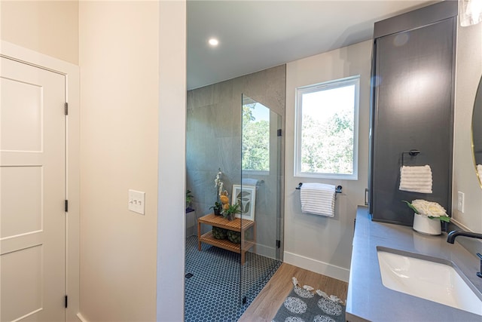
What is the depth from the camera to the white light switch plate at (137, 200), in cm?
102.6
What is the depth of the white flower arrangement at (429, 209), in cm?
124.1
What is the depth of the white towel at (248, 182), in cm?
223.2
